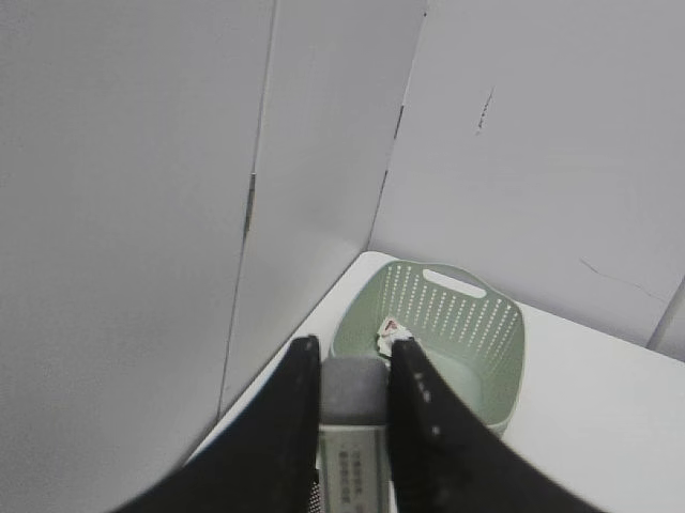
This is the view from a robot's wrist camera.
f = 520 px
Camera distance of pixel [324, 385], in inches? 4 inches.
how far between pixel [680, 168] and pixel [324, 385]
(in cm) 65 centimetres.
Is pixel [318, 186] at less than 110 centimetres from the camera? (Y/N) Y.
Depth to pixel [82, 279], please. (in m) 0.23 metres.
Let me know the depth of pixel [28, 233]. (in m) 0.20 metres.
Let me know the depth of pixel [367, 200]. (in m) 0.68 metres.
